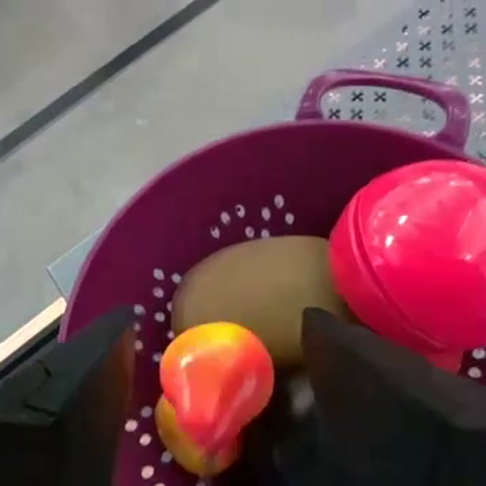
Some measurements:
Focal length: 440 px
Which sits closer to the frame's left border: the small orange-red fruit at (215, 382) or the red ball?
the small orange-red fruit
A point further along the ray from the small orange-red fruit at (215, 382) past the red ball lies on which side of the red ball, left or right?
right
